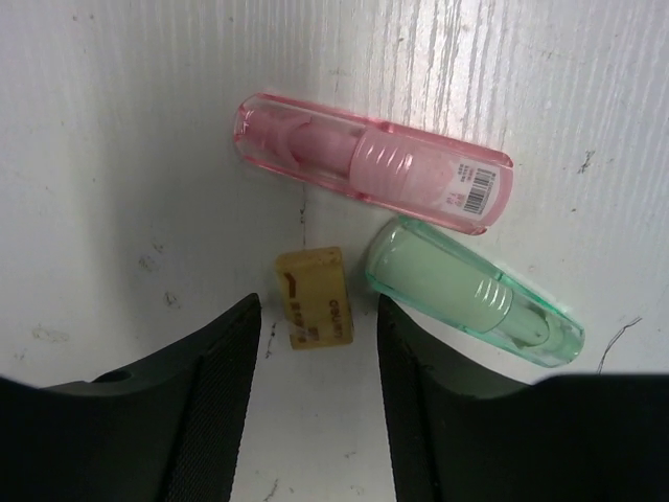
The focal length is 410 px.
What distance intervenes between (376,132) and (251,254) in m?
0.06

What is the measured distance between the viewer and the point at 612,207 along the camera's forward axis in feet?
0.45

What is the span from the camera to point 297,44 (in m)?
0.12

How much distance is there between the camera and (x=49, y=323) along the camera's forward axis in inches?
6.09

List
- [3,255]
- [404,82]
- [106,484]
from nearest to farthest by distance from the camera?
[106,484] < [404,82] < [3,255]

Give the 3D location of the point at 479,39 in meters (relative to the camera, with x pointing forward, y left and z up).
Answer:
(0.119, -0.042, 0.064)

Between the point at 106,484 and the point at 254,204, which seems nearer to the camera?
the point at 106,484

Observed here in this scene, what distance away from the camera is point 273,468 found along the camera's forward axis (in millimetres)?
181

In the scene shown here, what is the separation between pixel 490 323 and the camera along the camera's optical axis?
14.0 centimetres

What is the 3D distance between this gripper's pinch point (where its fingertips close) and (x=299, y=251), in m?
0.02

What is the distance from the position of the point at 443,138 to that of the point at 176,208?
9.1cm

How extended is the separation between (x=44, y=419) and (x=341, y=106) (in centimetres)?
10.9

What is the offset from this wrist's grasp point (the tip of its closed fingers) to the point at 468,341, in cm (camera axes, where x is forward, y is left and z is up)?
(0.6, -5.7, -1.5)

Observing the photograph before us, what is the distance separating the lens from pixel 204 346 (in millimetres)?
94

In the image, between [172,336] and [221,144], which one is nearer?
[221,144]

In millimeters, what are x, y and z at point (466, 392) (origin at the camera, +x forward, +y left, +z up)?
(65, -21, -22)

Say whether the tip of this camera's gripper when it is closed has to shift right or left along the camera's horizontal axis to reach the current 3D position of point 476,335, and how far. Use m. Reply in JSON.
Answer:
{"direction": "right", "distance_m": 0.056}

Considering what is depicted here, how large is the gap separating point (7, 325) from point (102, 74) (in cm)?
10.4

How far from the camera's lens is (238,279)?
147 mm

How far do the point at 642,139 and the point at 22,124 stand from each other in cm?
19.7

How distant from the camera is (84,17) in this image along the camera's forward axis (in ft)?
0.39

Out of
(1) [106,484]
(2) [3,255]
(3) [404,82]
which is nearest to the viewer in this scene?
(1) [106,484]

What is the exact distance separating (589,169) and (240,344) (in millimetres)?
123

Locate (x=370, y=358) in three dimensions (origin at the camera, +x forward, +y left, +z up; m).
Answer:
(0.159, -0.014, -0.039)

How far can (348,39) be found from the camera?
4.69 inches

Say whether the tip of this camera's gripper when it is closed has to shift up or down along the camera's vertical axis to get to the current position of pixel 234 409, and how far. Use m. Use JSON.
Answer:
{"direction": "down", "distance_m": 0.025}

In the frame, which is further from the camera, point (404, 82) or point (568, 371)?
point (568, 371)
